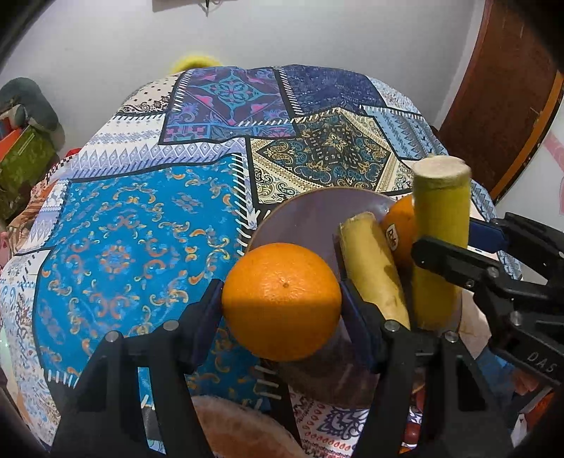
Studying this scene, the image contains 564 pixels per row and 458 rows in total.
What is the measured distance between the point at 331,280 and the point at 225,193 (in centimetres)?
14.0

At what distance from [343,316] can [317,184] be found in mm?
167

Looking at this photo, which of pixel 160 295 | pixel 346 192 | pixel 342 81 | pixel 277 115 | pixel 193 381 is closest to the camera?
pixel 193 381

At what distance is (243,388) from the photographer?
11.3cm

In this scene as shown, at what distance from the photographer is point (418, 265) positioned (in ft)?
0.325

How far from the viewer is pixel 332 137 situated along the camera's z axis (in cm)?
27.2

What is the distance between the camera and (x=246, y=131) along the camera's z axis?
0.285 m

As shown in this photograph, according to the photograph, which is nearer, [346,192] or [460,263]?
[460,263]

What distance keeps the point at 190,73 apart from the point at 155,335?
0.460m

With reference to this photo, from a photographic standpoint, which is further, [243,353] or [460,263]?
[243,353]

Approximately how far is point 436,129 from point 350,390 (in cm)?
236.6

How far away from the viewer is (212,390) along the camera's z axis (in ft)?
0.358

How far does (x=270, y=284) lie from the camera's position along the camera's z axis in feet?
0.299

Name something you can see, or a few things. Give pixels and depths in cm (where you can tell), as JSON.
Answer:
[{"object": "brown wooden door", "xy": [500, 98]}, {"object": "bed", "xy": [140, 229], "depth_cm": 17.2}, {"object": "dark plate", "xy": [317, 211], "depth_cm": 19.4}]

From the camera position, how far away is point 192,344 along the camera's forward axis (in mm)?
65

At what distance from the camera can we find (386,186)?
0.814ft

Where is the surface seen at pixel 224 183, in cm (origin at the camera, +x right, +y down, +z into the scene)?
(-5.9, -4.4, 21.1)

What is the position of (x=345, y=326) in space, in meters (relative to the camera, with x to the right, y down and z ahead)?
(0.030, 0.047, 0.092)
